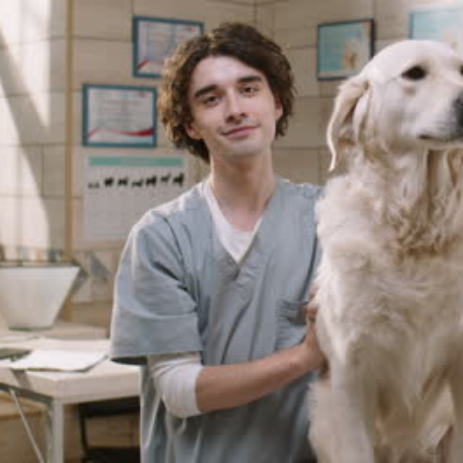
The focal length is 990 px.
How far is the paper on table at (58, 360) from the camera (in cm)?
317.2
